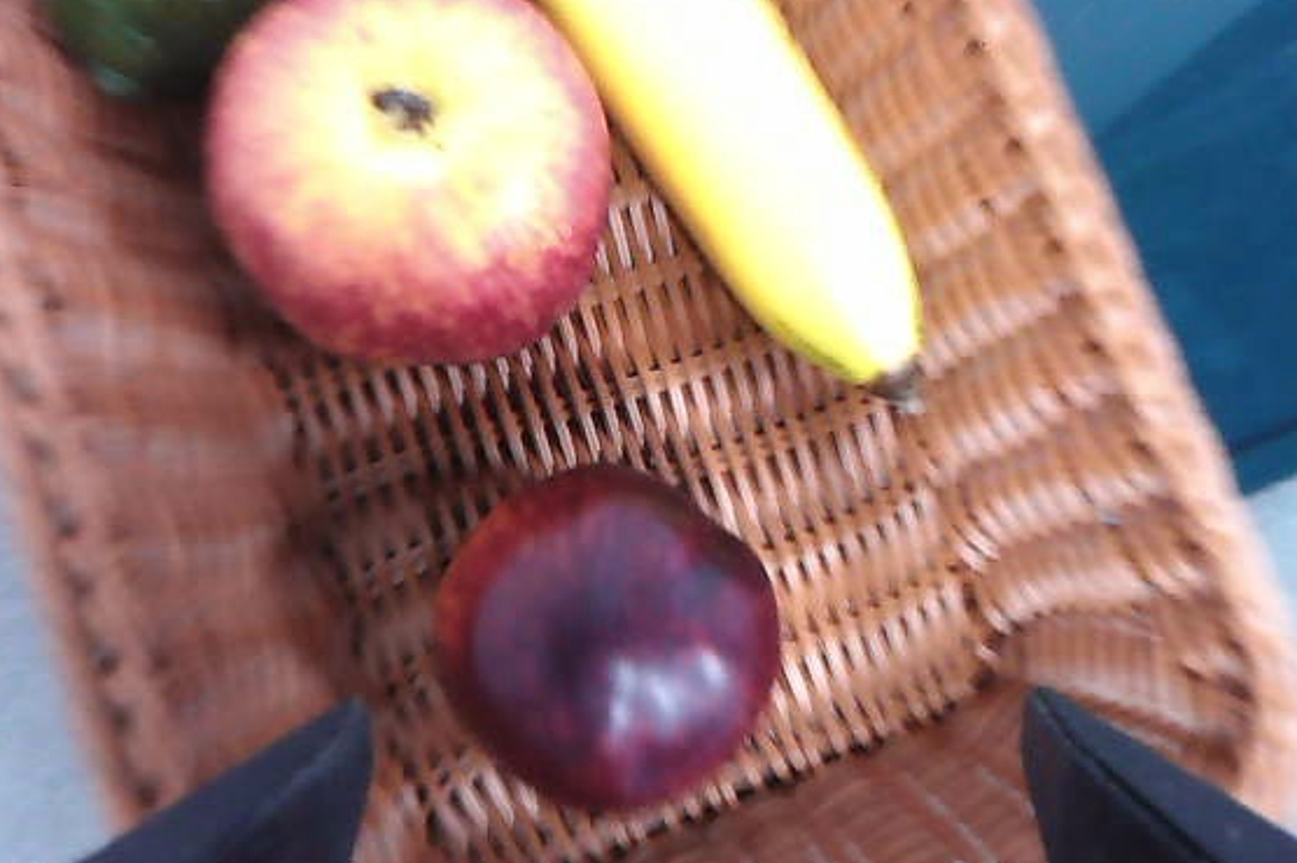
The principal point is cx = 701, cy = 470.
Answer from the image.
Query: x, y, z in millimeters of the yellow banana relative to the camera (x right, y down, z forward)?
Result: [4, -69, 209]
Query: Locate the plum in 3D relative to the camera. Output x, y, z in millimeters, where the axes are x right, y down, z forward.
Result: [-15, 27, 171]
